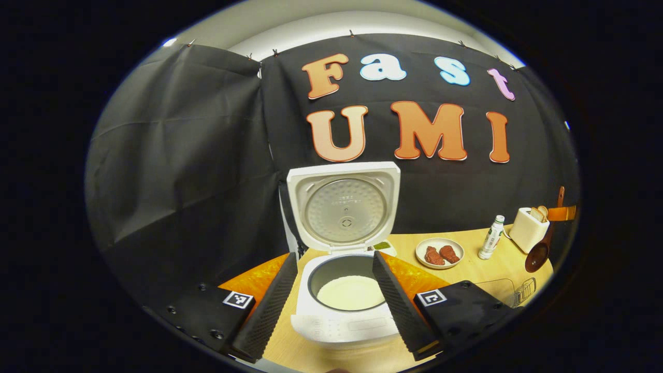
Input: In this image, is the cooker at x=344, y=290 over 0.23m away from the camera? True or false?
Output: true
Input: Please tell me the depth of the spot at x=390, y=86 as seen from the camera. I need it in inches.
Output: The spot at x=390, y=86 sits about 24.2in away.
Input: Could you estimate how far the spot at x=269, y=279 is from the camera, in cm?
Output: 9.3cm from the camera.
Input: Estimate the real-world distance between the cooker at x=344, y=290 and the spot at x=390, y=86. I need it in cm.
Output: approx 93.1cm
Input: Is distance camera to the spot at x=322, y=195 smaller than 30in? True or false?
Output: true
